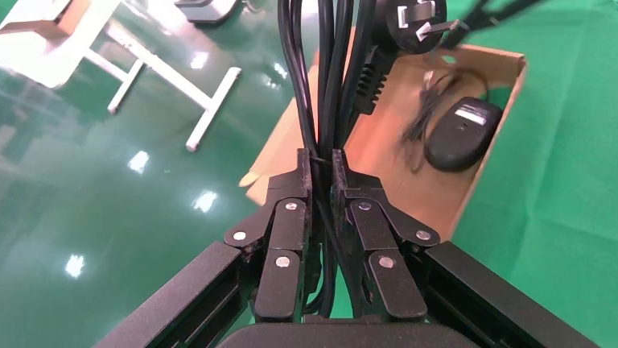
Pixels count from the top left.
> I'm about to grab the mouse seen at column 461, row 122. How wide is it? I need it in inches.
Approximately 2.5 in.
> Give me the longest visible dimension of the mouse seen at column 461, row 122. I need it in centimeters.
9.3 cm or so.
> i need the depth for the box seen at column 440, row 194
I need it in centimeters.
Around 40.3 cm.
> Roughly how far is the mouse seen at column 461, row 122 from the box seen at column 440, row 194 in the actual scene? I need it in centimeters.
Straight line: 8.8 cm.
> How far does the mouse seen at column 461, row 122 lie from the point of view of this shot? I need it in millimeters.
Maybe 405 mm.
